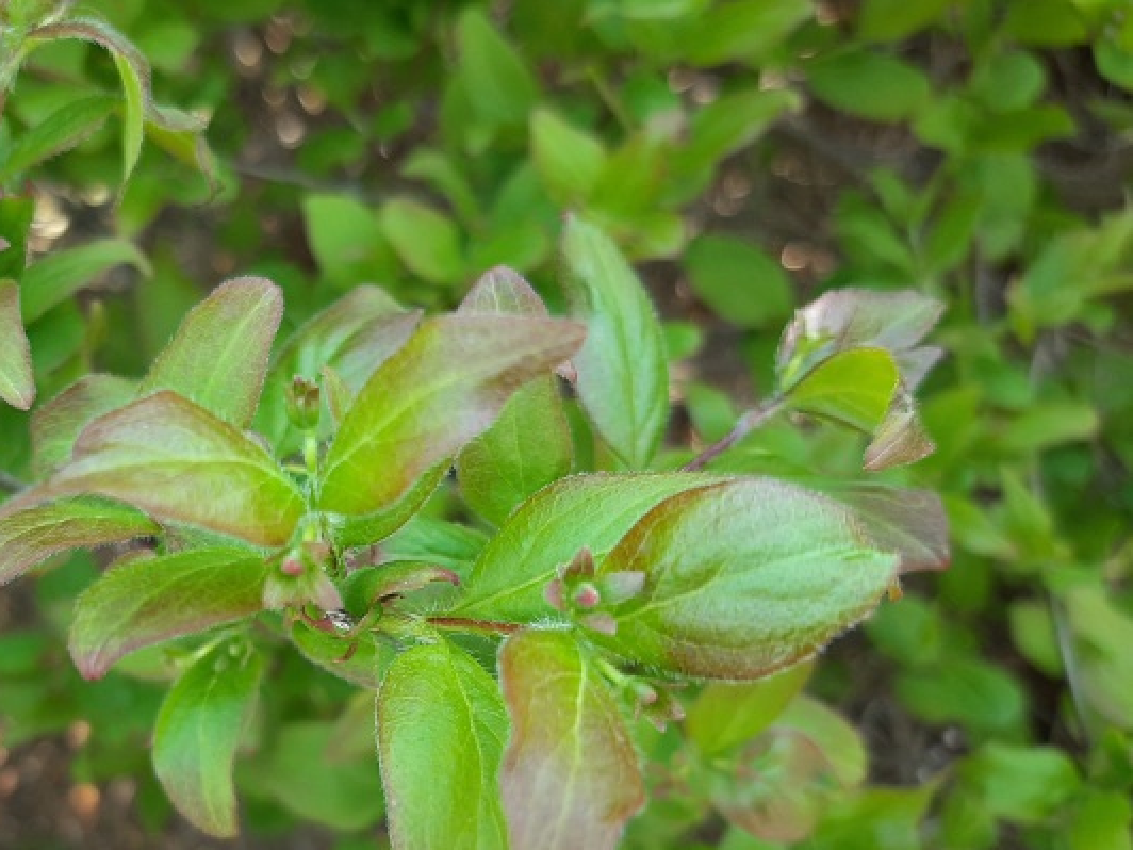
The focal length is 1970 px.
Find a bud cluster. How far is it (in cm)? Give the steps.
Position in the image: (593, 593)
Edges: (550, 582), (629, 601)
Apparent size = sqrt((629 - 550)^2 + (601 - 582)^2) = 81 px
Actual size: about 1.1 cm
Depth = focal length * actual size / apparent size = 1970 * 1.1 / 81 = 26.8 cm
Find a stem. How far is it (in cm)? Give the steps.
Position in the image: (737, 431)
Edges: (682, 471), (784, 395)
Apparent size = sqrt((784 - 682)^2 + (471 - 395)^2) = 127 px
Actual size: about 2.2 cm
Depth = focal length * actual size / apparent size = 1970 * 2.2 / 127 = 34.1 cm
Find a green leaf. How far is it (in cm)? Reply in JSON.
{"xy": [450, 802], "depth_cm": 28.0}
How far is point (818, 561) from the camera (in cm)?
26.4
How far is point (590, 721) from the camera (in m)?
0.26
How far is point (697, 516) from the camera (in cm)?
27.0
